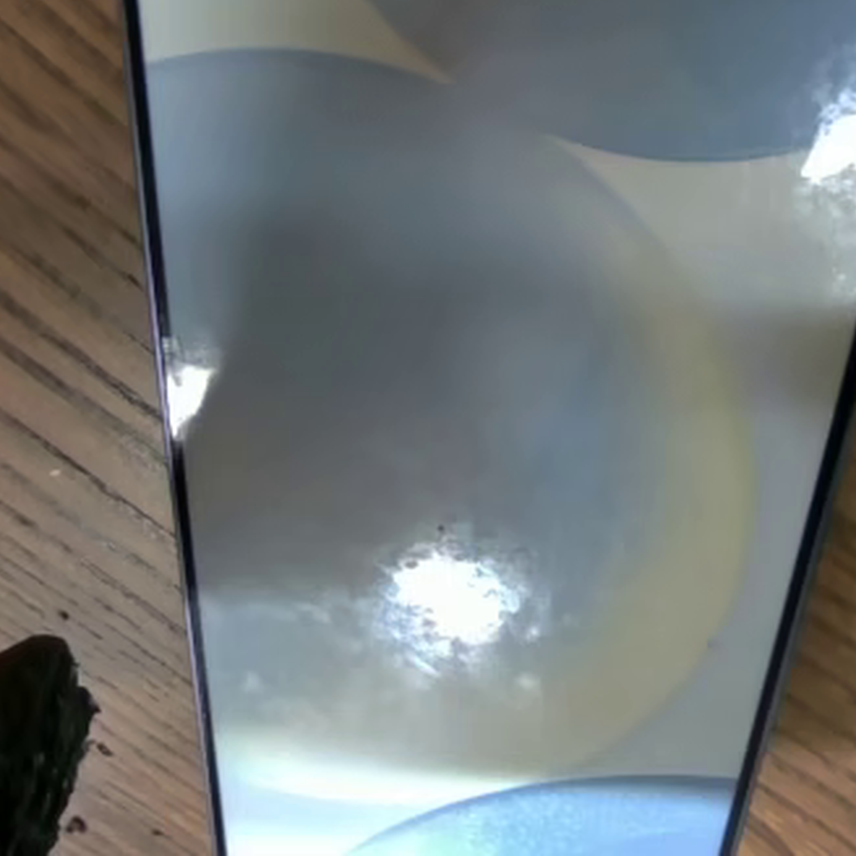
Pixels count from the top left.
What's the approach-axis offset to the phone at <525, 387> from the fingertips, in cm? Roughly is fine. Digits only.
1

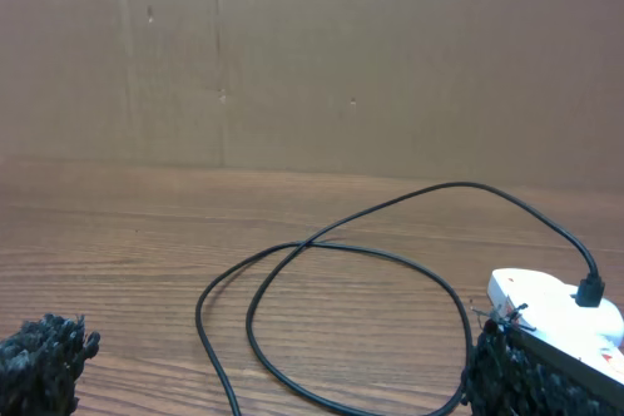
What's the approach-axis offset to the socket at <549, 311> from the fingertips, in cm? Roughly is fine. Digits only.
15

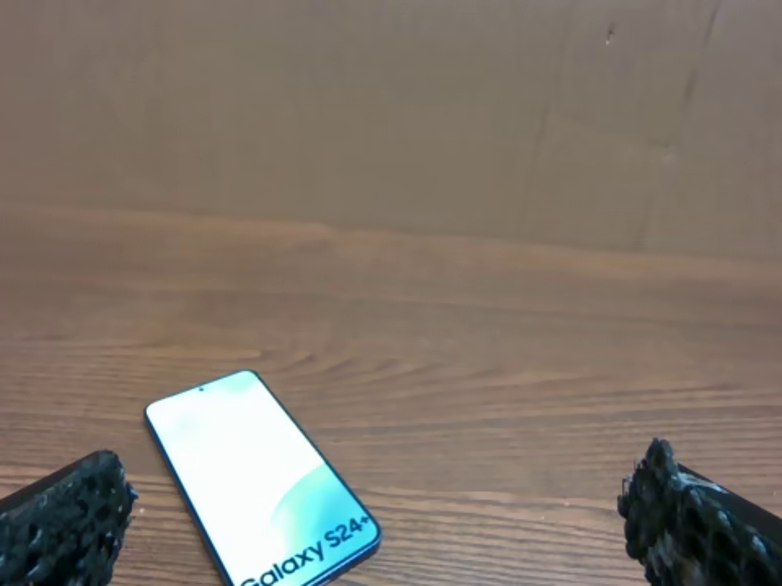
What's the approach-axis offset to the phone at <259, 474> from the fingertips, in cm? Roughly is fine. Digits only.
15

